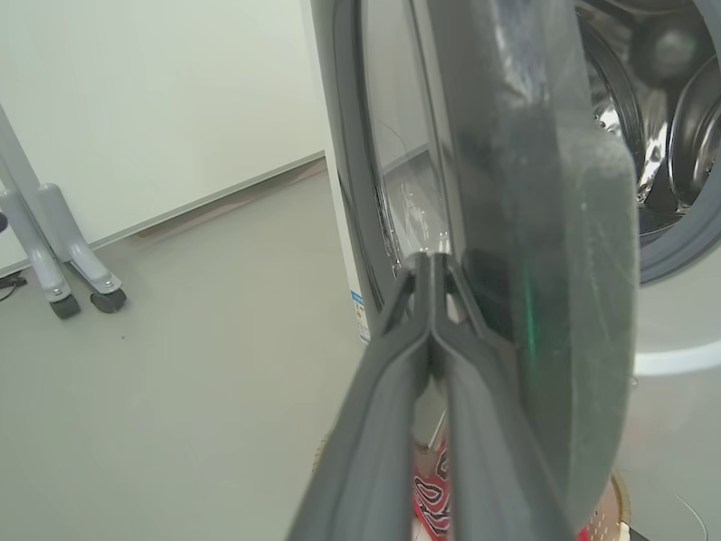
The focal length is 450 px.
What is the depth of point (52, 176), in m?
0.899
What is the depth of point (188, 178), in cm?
101.1
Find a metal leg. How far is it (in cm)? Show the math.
Location: (107, 297)
Opposite edges: (38, 190), (117, 310)
Size in pixels = √((117 − 38)² + (310 − 190)²) = 144 px
True size ≈ 29.8 cm
Distance = focal length × true size / size in pixels = 450 × 29.8 / 144 = 93.1 cm
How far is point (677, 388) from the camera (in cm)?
36.0
